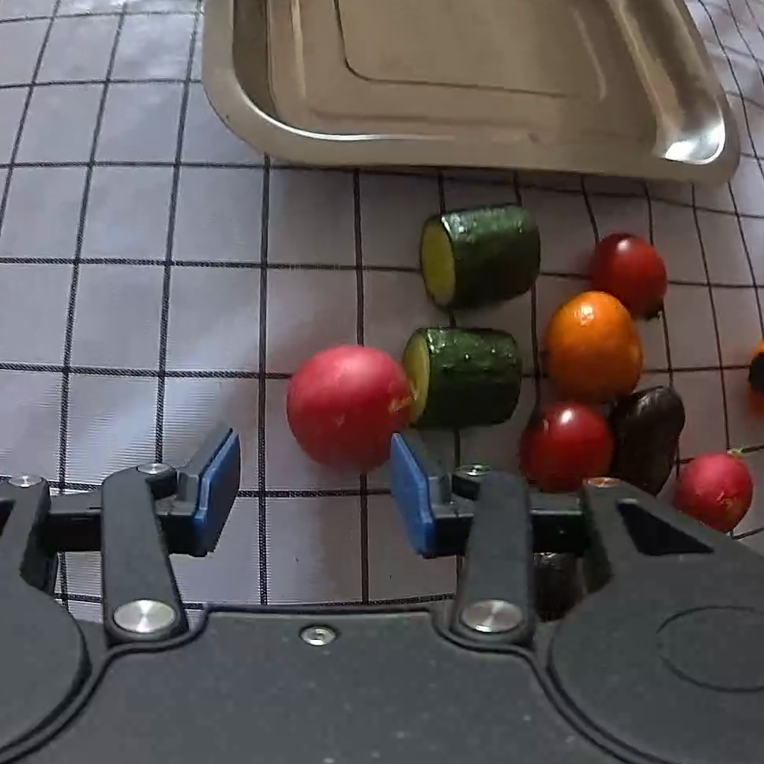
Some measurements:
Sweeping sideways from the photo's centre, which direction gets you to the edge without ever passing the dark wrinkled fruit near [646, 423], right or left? Left
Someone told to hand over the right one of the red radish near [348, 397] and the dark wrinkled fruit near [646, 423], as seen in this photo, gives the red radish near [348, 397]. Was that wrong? Yes
